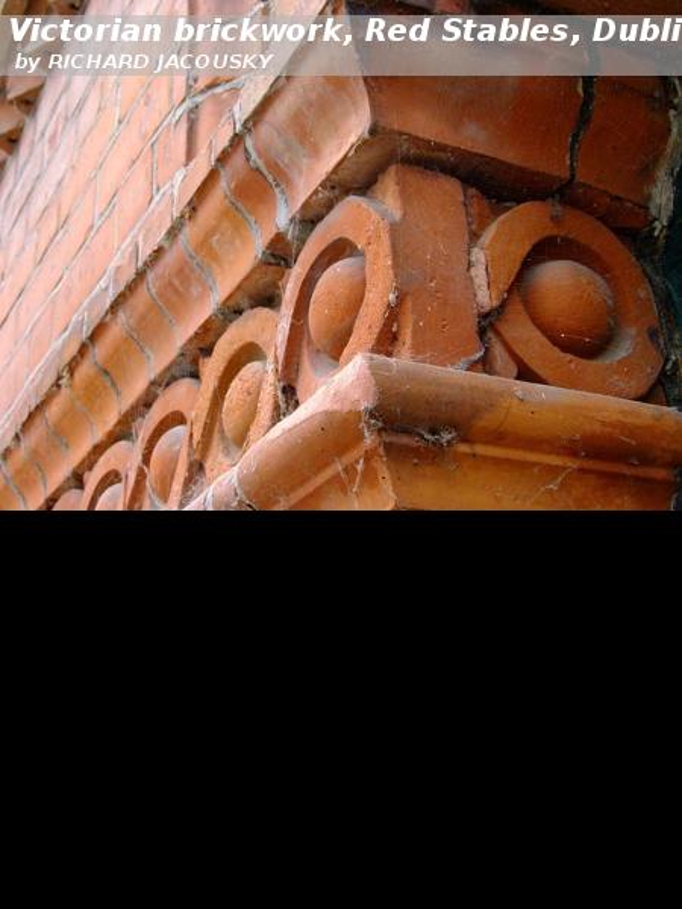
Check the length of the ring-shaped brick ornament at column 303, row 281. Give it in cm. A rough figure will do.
22
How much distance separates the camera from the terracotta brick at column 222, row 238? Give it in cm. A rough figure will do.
205
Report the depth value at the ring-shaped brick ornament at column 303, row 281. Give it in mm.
1828
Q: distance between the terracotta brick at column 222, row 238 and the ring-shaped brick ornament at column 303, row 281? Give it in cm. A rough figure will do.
25
